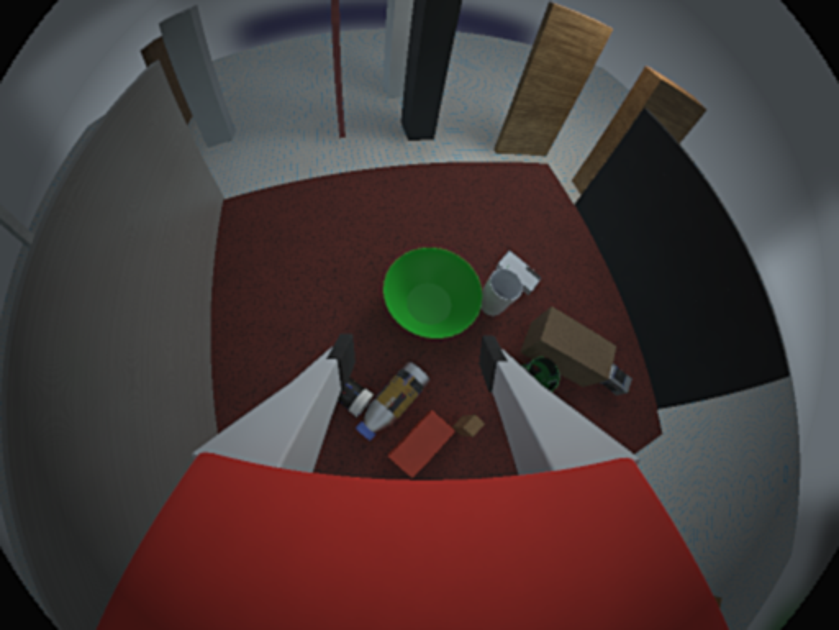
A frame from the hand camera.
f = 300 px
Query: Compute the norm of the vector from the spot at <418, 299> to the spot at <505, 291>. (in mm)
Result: 168
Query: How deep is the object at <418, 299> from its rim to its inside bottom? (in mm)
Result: 59
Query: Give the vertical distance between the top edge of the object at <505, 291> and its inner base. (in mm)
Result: 74
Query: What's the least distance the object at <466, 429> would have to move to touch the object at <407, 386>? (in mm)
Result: 80
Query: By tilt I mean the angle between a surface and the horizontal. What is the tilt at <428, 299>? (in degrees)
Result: 0
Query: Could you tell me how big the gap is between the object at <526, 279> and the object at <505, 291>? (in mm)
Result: 41
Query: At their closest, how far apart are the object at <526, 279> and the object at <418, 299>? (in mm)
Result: 91
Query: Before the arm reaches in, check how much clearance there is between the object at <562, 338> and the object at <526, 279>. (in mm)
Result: 59
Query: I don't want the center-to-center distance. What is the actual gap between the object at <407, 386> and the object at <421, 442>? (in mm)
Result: 29
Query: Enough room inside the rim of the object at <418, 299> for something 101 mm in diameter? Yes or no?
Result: Yes.
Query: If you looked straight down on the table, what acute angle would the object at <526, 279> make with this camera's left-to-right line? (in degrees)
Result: 41
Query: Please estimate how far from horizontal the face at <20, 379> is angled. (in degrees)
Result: 90
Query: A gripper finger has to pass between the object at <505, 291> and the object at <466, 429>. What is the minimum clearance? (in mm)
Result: 195
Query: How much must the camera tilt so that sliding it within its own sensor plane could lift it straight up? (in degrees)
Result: 68
